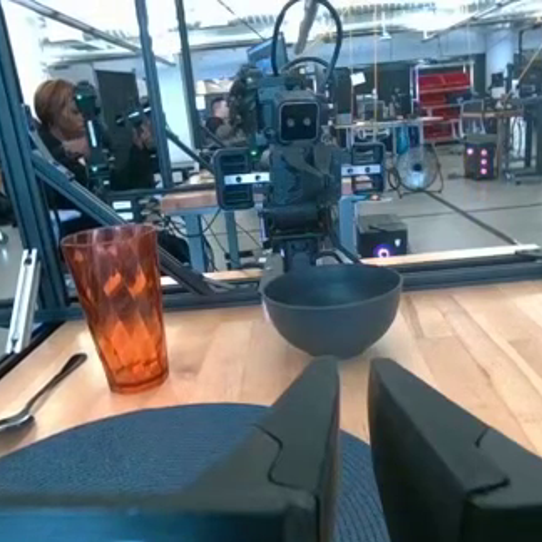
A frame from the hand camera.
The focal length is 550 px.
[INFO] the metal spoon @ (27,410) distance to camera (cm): 51.8
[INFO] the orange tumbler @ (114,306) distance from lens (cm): 52.8
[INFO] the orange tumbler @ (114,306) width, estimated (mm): 74
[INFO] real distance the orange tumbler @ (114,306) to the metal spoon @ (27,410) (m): 0.128
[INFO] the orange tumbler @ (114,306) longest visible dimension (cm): 16.9
